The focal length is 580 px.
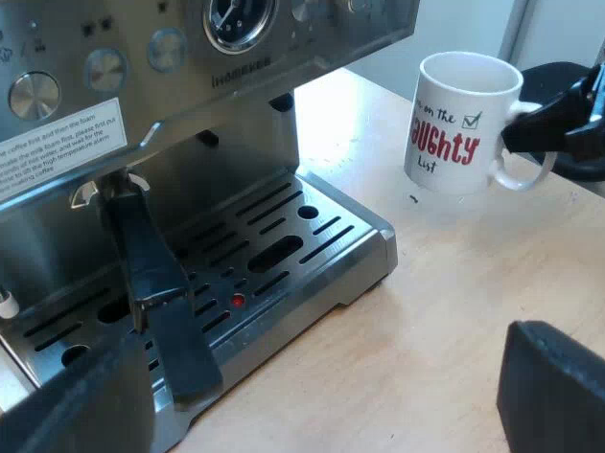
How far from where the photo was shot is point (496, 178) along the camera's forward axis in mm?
494

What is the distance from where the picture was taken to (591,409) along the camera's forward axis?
0.09 meters

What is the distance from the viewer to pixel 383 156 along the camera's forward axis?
2.231 feet

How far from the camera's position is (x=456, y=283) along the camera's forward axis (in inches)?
21.09

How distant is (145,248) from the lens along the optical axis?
271 millimetres

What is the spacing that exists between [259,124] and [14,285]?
227mm

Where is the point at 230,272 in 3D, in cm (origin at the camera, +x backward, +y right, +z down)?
(-45.8, -5.7, 3.6)

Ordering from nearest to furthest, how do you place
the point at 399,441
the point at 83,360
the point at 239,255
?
the point at 83,360 < the point at 399,441 < the point at 239,255

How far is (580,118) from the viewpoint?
0.40 meters

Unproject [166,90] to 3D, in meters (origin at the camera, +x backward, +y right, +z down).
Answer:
(-0.266, -0.061, -0.061)

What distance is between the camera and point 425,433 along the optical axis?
42.3 centimetres

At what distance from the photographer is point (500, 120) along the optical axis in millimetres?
449

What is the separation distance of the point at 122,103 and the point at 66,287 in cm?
22.2

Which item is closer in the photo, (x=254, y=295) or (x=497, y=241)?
(x=254, y=295)

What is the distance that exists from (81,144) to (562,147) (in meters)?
0.33

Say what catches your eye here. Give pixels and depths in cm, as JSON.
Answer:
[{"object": "tray", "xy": [370, 251], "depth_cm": 48.6}, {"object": "gauge", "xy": [241, 16], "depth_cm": 27.9}, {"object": "bench", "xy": [456, 313], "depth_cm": 51.0}, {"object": "machine", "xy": [236, 64], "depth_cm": 29.0}, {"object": "white label", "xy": [58, 155], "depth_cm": 24.3}, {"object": "mug", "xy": [456, 122], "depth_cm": 45.3}]

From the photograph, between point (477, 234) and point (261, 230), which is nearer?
point (261, 230)

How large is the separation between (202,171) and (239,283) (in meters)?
0.10
